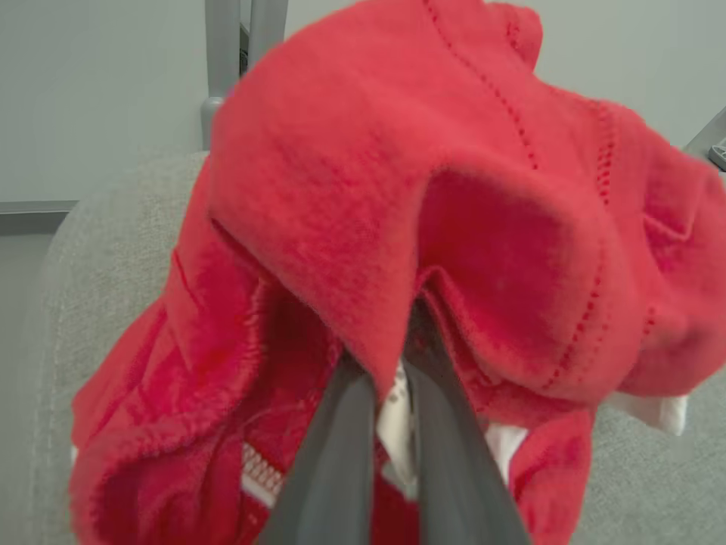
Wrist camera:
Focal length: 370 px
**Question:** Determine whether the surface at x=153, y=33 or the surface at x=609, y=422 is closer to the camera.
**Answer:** surface at x=609, y=422

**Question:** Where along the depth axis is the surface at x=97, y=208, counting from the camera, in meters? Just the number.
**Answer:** 0.210

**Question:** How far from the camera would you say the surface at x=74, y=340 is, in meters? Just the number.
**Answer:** 0.157

